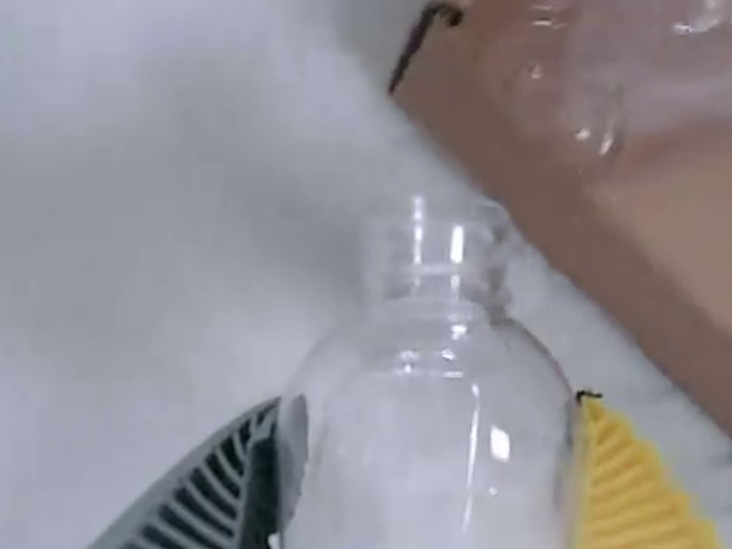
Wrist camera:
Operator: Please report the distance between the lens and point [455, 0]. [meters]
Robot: About 0.111 m
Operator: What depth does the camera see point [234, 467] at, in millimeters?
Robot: About 109 mm
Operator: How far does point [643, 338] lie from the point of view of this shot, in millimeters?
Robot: About 159 mm
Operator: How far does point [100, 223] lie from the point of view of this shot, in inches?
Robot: About 6.3 in
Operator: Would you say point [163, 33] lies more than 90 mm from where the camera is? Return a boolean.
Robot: True
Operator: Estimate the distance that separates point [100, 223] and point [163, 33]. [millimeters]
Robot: About 42 mm
